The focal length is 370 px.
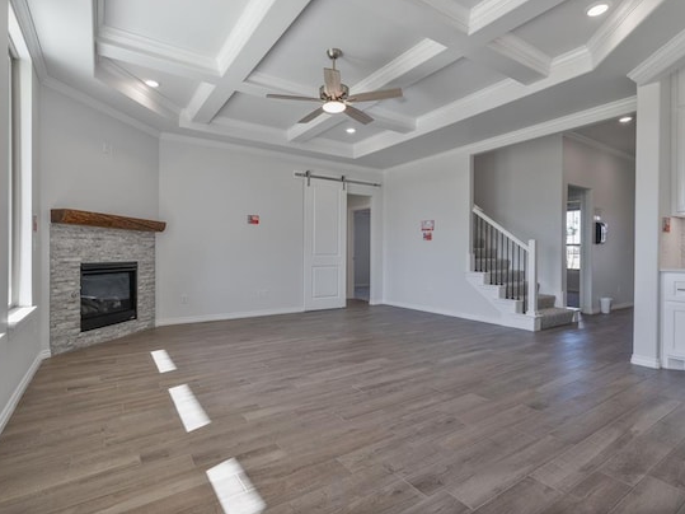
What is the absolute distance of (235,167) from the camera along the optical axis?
20.9ft

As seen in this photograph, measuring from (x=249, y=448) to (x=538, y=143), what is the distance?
274 inches

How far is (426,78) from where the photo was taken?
173 inches

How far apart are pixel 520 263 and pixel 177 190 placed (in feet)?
19.2

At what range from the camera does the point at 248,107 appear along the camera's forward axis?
5.28 metres

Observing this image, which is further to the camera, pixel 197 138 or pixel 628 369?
pixel 197 138

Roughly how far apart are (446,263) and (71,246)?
5716 mm

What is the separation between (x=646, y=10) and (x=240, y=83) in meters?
3.78

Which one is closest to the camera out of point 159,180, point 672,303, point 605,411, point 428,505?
point 428,505

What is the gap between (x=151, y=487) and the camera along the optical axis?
1793 mm

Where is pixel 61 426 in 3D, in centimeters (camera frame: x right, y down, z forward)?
(-186, 112, 239)

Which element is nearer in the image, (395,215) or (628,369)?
(628,369)

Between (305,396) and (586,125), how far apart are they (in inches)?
191

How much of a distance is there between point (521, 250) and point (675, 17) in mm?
3981

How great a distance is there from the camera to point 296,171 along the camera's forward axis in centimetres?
706

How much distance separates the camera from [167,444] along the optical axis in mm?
2195

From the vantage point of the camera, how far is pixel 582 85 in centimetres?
412

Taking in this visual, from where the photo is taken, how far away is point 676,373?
3.61m

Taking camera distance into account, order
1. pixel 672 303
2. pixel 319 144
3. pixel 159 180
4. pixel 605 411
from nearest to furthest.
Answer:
pixel 605 411, pixel 672 303, pixel 159 180, pixel 319 144

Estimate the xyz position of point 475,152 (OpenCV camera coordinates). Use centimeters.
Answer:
(226, -178, 635)

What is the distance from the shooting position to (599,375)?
3.54m

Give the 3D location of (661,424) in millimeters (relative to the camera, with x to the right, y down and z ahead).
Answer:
(2152, 1130, 2567)
